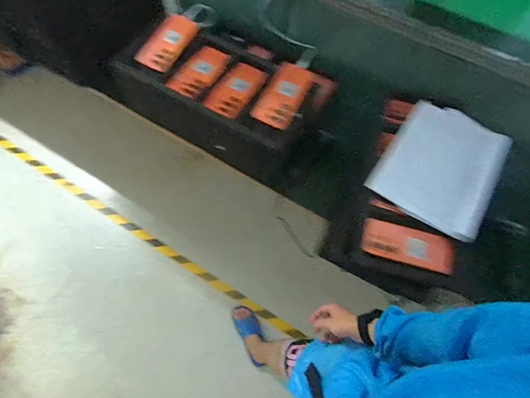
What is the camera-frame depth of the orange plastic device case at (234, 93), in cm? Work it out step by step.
Edges: (254, 67), (215, 112)
True span parallel to the image plane ~ 15.1 cm
Apparent span = sqrt((254 - 215)**2 + (112 - 67)**2) = 60 px
Focal length ~ 310 px
Distance from the camera = focal length * true span / apparent span = 310 * 15.1 / 60 = 78.0 cm
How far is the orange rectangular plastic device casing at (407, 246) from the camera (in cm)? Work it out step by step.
Edges: (362, 234), (454, 258)
True span parallel to the image plane ~ 19.7 cm
Apparent span = sqrt((454 - 362)**2 + (258 - 234)**2) = 95 px
Distance from the camera = focal length * true span / apparent span = 310 * 19.7 / 95 = 64.3 cm
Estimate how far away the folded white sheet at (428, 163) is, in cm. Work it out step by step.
Edges: (390, 142), (492, 195)
True span parallel to the image plane ~ 25.7 cm
Apparent span = sqrt((492 - 390)**2 + (195 - 142)**2) = 115 px
Distance from the camera = focal length * true span / apparent span = 310 * 25.7 / 115 = 69.3 cm
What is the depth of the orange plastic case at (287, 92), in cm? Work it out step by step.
Edges: (301, 67), (267, 125)
True span parallel to the image plane ~ 16.3 cm
Apparent span = sqrt((301 - 267)**2 + (125 - 67)**2) = 67 px
Distance from the camera = focal length * true span / apparent span = 310 * 16.3 / 67 = 75.4 cm
